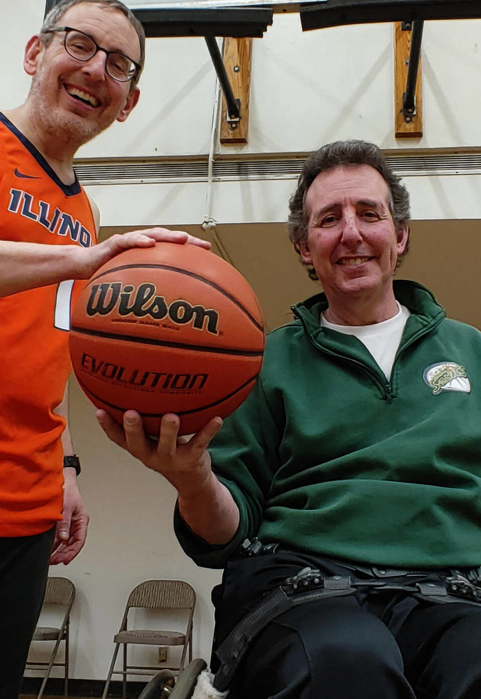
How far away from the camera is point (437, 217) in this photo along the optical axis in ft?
9.73

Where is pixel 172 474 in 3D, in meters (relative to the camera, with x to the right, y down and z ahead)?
(-0.08, 0.15, 0.84)

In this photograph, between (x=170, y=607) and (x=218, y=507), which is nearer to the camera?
(x=218, y=507)

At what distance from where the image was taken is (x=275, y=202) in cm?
309

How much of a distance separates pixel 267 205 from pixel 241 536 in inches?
91.3

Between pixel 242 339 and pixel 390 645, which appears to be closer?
pixel 390 645

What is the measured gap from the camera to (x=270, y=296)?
406 centimetres

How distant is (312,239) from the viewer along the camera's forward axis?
3.73 feet

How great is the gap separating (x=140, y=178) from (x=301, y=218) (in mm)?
2190

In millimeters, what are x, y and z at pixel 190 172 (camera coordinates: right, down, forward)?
(-192, -712, 3225)

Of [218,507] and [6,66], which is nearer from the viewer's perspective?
[218,507]

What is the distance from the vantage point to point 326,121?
320 centimetres

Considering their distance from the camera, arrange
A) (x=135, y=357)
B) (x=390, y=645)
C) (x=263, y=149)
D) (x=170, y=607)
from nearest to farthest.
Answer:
1. (x=390, y=645)
2. (x=135, y=357)
3. (x=263, y=149)
4. (x=170, y=607)

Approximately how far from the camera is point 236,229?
3.17 m

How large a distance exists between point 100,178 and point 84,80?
2178 millimetres

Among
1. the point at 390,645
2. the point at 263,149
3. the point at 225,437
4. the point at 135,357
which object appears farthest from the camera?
the point at 263,149

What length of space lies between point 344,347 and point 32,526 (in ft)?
1.68

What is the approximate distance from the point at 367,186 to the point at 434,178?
205cm

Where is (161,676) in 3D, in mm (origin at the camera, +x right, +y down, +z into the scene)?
(-123, 510, 1082)

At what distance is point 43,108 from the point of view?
1.22m

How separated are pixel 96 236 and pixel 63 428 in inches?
13.5

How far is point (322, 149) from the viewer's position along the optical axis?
1.22m

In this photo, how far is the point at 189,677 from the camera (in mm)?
957
